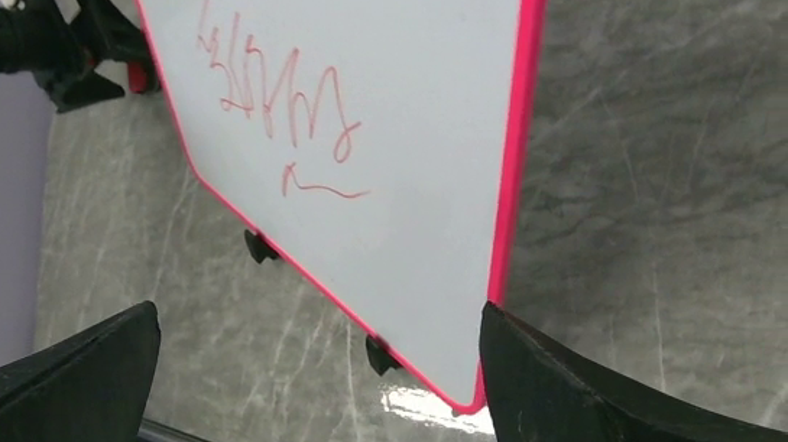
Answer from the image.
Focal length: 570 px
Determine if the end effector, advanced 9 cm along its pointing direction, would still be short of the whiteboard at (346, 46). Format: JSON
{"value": true}
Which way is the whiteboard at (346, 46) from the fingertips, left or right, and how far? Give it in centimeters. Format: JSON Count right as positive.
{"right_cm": 0.8}
